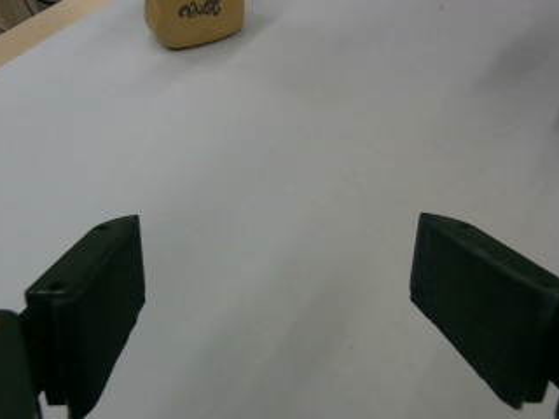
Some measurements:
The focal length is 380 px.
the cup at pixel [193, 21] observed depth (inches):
11.7
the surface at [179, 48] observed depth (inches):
12.4
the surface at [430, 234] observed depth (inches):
3.7
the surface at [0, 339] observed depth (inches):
2.2
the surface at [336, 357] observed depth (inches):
6.9
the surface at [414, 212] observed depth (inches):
8.7
